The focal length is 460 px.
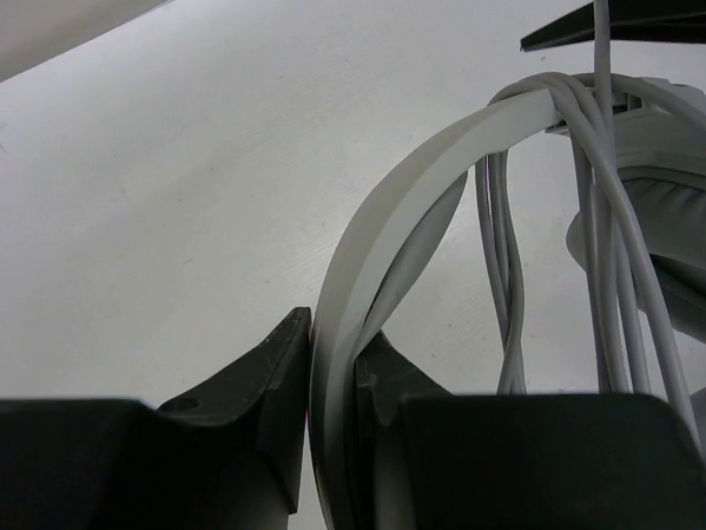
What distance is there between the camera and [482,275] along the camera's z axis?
18.69 inches

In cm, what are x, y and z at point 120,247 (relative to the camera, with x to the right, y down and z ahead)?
(-23.1, -1.7, 45.8)

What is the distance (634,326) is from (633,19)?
112 mm

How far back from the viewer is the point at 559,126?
12.4 centimetres

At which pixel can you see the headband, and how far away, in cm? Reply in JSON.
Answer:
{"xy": [414, 169], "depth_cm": 11.6}

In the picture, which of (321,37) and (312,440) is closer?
(312,440)

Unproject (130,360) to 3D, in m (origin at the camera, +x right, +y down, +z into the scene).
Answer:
(-0.212, 0.091, 0.437)

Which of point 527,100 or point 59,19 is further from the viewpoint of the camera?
point 59,19

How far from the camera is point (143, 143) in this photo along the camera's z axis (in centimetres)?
48.0

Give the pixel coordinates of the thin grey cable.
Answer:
(602, 250)

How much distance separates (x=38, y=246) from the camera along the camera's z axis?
0.452 m

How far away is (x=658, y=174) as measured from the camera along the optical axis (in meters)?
0.146

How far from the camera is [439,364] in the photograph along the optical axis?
1.491 ft

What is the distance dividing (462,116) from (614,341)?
429 mm

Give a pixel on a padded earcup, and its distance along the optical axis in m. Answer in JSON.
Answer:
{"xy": [673, 215], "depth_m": 0.145}

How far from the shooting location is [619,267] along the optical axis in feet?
0.402

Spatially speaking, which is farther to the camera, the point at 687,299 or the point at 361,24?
the point at 361,24

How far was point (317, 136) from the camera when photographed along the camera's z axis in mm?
494

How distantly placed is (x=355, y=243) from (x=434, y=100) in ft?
1.454

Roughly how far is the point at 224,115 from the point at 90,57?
0.521 feet
